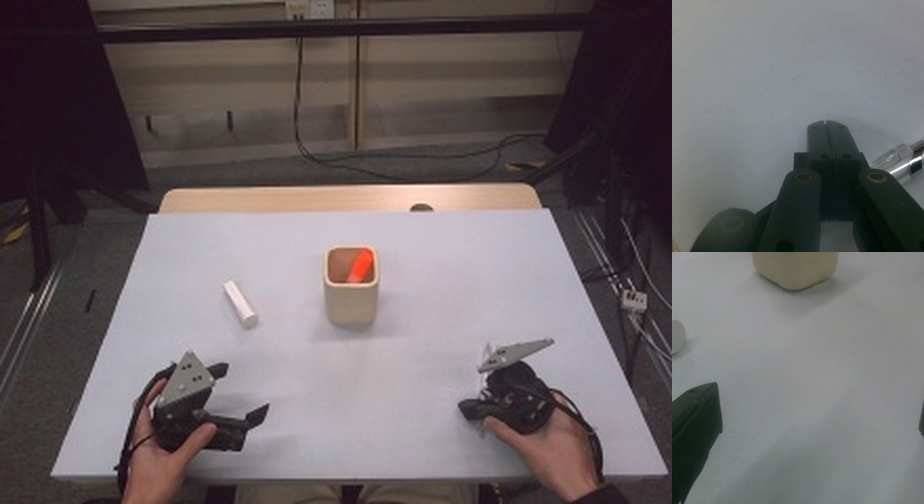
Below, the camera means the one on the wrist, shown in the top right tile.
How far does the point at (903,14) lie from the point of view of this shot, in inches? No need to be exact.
5 inches.
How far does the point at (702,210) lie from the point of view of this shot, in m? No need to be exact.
Somewhere near 0.12 metres.
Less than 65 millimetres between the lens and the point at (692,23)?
no
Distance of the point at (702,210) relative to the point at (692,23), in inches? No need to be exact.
Roughly 5 inches in a straight line.
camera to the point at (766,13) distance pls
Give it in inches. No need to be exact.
The point at (766,13) sits about 6 inches away.
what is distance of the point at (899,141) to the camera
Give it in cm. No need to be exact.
Maybe 11 centimetres.
